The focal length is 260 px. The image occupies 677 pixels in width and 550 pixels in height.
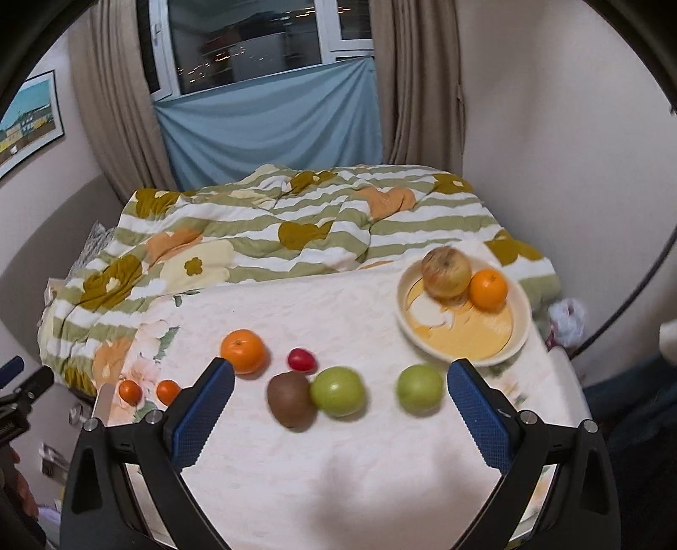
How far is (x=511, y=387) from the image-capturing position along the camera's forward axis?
251 mm

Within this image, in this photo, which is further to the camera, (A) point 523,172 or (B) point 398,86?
(B) point 398,86

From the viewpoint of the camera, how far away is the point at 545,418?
0.208 meters

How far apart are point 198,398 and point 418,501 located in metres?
0.239

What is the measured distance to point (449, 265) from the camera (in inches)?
12.54

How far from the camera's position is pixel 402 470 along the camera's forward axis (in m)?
0.211

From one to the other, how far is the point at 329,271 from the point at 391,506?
0.527m

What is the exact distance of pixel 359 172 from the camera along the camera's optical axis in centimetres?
115.5

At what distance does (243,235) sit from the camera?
831 mm

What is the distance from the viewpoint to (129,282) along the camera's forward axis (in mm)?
777

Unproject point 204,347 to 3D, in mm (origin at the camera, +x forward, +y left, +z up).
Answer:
(340, 198, -86)

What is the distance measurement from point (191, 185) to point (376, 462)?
5.786 ft

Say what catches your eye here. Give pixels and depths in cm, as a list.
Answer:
- brown kiwi (290,398): 24.3 cm
- table (339,466): 22.2 cm
- cream plate (518,339): 26.5 cm
- yellowish-red apple (447,273): 31.5 cm
- small red fruit (301,360): 29.3 cm
- quilt (254,237): 80.7 cm

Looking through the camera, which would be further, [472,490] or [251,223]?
[251,223]

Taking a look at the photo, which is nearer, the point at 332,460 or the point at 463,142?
the point at 332,460

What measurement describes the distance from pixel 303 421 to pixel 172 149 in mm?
1716

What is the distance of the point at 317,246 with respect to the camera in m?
0.701

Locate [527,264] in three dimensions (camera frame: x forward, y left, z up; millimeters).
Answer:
(507, -456, 60)
